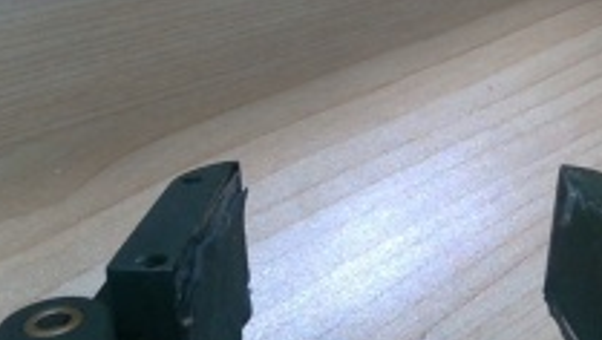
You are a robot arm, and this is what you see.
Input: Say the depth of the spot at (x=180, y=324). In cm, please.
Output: It's roughly 7.8 cm from the lens.
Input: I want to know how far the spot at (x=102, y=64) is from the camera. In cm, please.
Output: Roughly 17.2 cm.
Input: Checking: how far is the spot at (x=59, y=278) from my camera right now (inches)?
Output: That's 5.3 in.
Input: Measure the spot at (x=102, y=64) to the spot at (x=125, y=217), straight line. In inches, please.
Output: About 1.9 in apart.
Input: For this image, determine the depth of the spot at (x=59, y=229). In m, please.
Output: Maybe 0.143 m.
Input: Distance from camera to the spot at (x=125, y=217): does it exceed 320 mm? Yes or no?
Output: no
